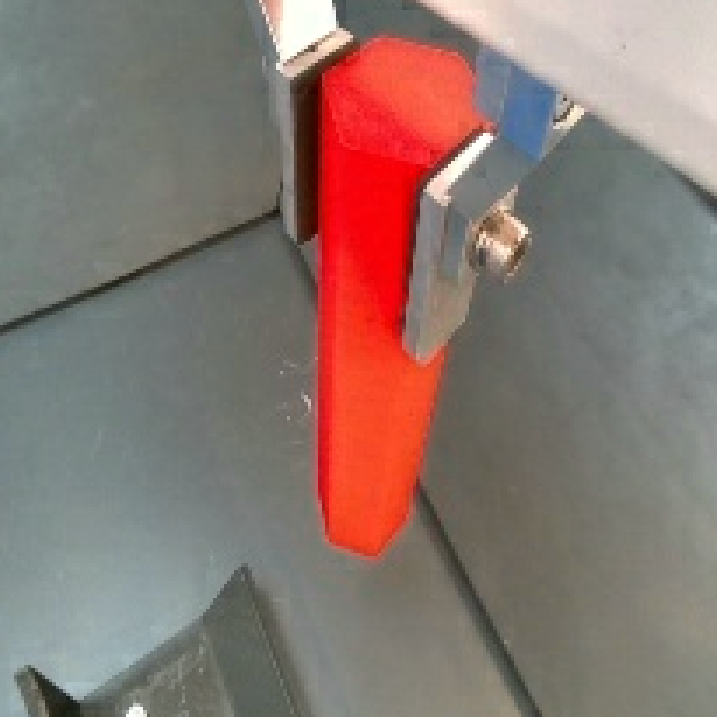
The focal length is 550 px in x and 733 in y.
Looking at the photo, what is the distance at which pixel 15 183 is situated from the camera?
0.36 m

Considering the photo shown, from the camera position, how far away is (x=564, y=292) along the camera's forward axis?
1.062ft

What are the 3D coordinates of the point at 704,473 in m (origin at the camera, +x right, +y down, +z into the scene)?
(0.174, 0.044, 0.279)

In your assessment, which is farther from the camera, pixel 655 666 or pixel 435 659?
pixel 435 659

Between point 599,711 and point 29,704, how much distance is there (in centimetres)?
27.9

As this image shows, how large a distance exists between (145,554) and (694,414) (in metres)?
0.31

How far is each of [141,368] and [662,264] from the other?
0.33 meters

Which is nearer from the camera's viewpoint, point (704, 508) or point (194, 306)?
point (704, 508)

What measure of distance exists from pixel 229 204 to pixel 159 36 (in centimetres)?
10.1

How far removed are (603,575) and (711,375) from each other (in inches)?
3.73

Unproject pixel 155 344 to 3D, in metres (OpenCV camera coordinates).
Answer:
(-0.147, -0.008, 0.391)

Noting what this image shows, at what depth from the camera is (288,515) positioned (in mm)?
348

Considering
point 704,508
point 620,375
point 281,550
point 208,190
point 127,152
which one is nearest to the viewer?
point 704,508

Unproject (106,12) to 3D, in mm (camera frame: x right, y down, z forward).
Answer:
(-175, -180, 374)

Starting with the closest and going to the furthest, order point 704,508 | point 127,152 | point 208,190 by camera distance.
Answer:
point 704,508, point 127,152, point 208,190

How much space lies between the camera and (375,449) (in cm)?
18.3

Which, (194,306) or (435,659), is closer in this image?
(435,659)

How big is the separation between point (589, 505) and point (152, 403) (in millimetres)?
280

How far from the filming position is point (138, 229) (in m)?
0.40

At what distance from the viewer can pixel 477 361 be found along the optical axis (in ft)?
1.13

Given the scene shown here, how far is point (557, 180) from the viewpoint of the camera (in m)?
0.33

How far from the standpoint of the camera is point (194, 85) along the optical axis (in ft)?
1.33

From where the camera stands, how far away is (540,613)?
0.31 meters
